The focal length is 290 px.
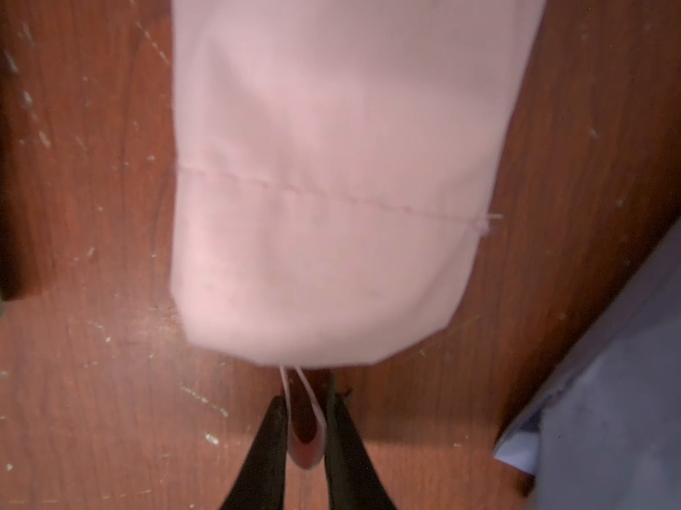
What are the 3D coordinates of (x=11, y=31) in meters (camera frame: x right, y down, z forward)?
(-0.085, -0.054, 0.065)

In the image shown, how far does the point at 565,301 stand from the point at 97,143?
0.14m

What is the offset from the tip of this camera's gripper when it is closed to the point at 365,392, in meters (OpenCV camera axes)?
(0.017, -0.007, 0.002)

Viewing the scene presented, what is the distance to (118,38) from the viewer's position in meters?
0.07

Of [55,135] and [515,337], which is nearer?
[55,135]

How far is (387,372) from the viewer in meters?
0.10

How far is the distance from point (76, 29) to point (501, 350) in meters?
0.15

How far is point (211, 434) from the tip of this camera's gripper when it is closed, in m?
0.04

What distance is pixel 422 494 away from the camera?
0.11 m

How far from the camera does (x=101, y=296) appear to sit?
0.08 metres

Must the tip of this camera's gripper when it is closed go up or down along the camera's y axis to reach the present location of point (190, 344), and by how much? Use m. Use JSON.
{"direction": "up", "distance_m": 0.022}

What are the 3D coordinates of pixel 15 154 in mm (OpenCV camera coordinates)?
(-92, -26, 71)

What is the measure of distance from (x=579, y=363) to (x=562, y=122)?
0.06 m

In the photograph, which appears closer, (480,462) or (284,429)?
(284,429)

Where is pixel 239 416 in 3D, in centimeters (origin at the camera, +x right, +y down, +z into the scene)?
(-3.5, 5.2, 9.7)

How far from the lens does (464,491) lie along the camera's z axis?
111 mm

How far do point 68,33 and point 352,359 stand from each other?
0.11m

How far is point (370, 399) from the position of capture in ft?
0.32

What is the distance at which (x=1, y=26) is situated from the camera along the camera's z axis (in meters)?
0.06

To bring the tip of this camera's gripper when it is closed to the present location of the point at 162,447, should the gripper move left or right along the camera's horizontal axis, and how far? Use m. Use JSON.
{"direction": "left", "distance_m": 0.055}

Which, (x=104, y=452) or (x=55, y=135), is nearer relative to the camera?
(x=55, y=135)

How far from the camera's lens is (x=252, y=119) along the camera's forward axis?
0.07 meters

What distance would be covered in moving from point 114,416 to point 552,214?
0.504 ft

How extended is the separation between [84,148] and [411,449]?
13.6 centimetres

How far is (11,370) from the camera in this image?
8.7 cm
